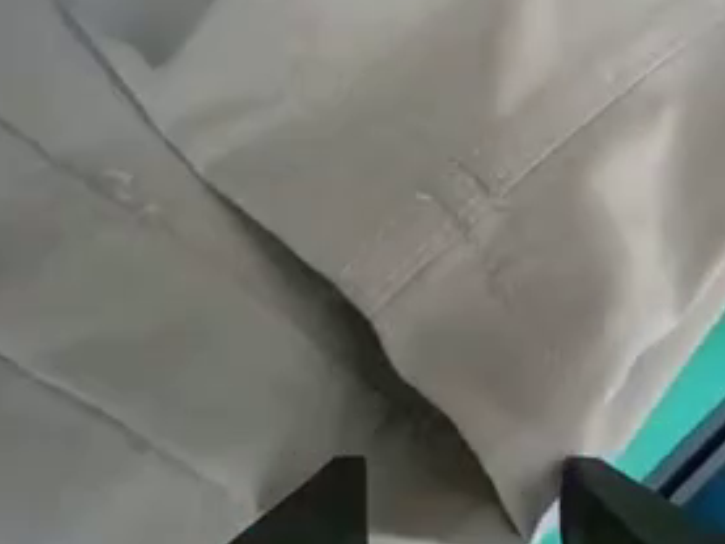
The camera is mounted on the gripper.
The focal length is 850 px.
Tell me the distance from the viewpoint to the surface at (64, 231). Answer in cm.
Roughly 13 cm.
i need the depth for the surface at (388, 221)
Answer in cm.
Roughly 15 cm.
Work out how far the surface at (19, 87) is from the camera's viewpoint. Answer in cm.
Roughly 13 cm.
